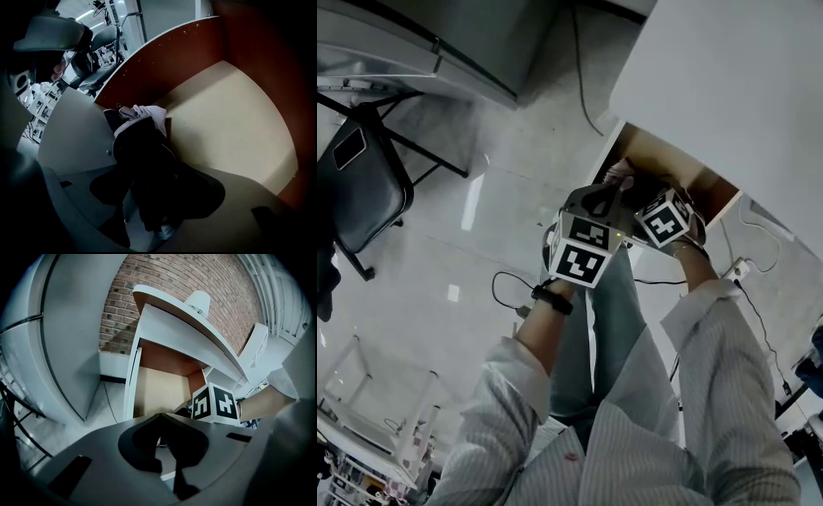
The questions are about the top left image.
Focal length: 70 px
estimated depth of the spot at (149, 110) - 101 mm
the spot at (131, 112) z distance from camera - 98 mm
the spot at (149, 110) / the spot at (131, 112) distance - 25 mm
